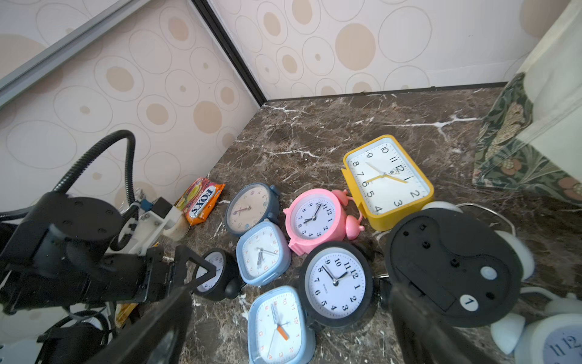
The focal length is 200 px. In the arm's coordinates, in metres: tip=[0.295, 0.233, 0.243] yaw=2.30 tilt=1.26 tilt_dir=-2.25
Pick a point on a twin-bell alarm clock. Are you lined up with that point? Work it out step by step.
Twin-bell alarm clock: pixel (318, 221)
Where the gripper would land if lowered vertically: (378, 351)
Error right in the picture ≈ -0.050 m
Error up in the picture ≈ 0.168 m
Picture right, in the arm's axes = (cos(yaw), sin(yaw)) = (cos(2.30), sin(2.30)) = (-0.666, 0.746)
Picture up, in the arm's axes = (-sin(yaw), cos(yaw)) = (-0.746, -0.666)
Move = error right · picture right + error up · picture up = -0.050 · (-0.666, 0.746) + 0.168 · (-0.746, -0.666) = (-0.092, -0.149) m
Target = tip + move = (0.295, 0.233) + (-0.092, -0.149) = (0.203, 0.084) m
Distance to move = √((-0.092)² + (-0.149)²) = 0.175 m
Lined up (within 0.02 m)? 0.175 ≥ 0.02, so no
